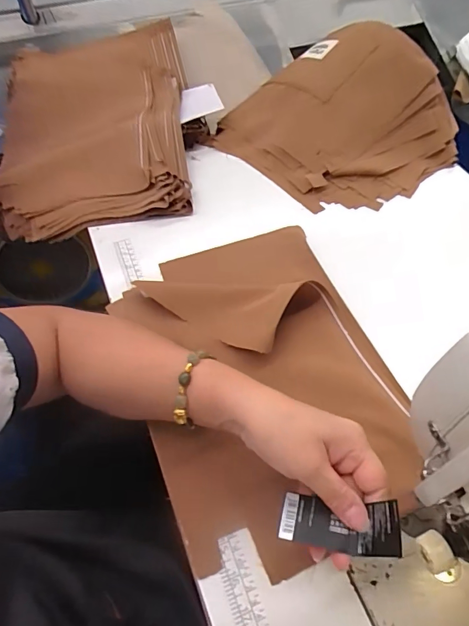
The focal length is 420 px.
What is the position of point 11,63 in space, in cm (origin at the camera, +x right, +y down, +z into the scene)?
(-38.3, -43.0, 76.8)

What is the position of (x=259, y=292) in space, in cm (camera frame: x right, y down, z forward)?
(2.9, -2.2, 47.4)

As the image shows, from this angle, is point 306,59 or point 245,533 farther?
point 306,59

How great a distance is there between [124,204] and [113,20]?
0.515 meters

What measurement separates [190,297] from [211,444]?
6.59 inches

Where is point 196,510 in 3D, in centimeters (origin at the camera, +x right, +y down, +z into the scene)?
(-3.2, 16.9, 35.5)

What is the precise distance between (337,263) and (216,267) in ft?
0.653

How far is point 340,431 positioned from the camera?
0.301m

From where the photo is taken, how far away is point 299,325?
1.469 ft

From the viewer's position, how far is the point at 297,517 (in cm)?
30.3

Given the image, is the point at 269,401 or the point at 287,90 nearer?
the point at 269,401

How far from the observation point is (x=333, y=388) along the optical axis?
0.406 meters

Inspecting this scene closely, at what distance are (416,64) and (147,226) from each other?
43.7 centimetres

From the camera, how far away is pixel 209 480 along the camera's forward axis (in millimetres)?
370

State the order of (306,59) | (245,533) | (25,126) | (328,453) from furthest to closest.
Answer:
(25,126), (306,59), (245,533), (328,453)

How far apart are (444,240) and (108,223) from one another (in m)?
0.456

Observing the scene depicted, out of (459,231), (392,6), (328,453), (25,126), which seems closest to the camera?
(328,453)

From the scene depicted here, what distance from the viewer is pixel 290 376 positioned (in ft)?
1.372

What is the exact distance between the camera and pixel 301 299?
1.492 ft

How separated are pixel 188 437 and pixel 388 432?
0.185 m

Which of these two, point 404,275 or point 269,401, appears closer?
point 269,401

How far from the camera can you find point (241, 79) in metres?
0.895

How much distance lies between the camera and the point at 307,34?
0.939 m
